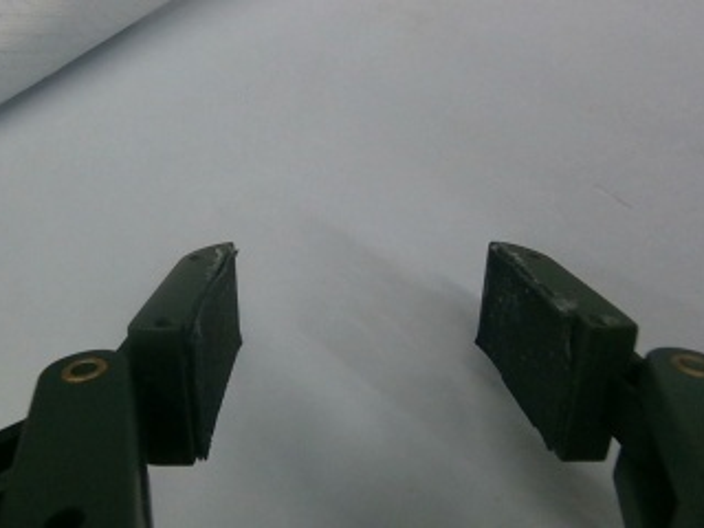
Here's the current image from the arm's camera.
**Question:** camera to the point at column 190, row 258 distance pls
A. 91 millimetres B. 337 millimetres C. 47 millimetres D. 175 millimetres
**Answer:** A

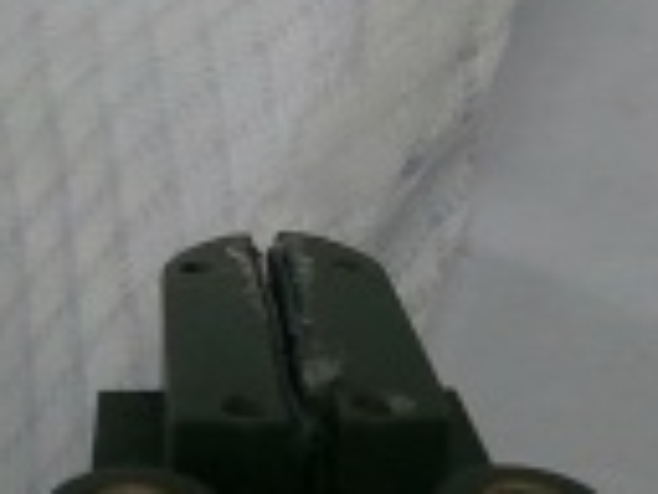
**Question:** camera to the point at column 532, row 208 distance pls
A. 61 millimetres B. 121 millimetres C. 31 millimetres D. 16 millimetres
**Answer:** B

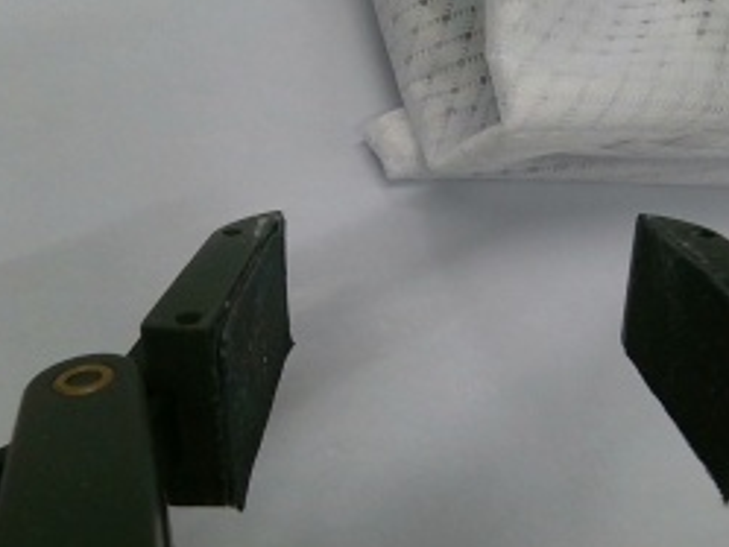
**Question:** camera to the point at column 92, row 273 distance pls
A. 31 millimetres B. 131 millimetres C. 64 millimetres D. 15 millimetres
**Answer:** B

